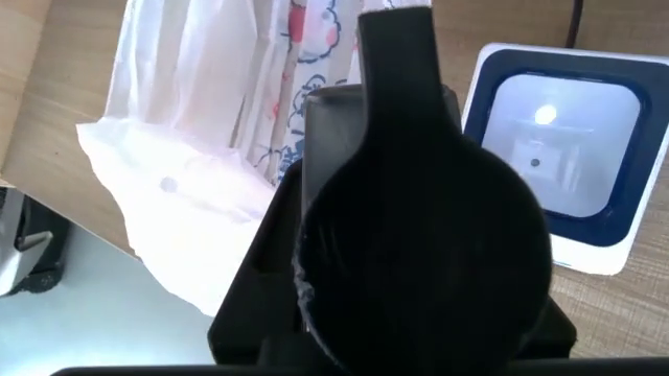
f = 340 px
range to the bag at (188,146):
0.257 metres.
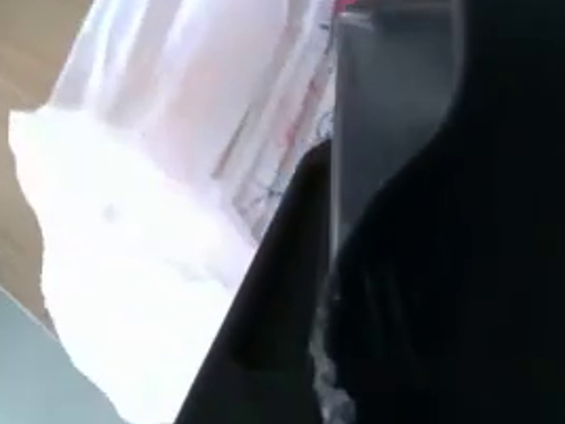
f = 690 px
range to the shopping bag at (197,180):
0.390 metres.
